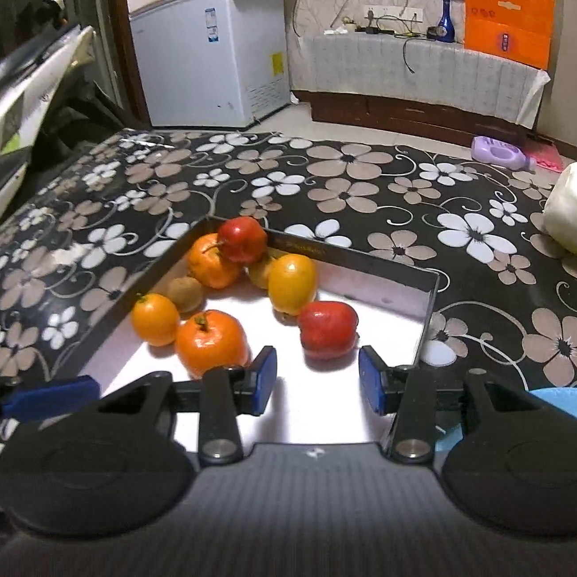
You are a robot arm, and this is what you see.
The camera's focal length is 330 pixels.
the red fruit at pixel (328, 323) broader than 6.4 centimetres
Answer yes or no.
no
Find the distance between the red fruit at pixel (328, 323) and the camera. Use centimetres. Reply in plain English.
The red fruit at pixel (328, 323) has a depth from the camera of 17.6 centimetres.
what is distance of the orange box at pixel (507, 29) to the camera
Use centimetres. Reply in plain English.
From where the picture was taken, the orange box at pixel (507, 29) is about 95.8 centimetres away.
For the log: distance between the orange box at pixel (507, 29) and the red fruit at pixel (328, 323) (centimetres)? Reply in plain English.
Measured in 3D, the distance from the orange box at pixel (507, 29) to the red fruit at pixel (328, 323) is 158.0 centimetres.
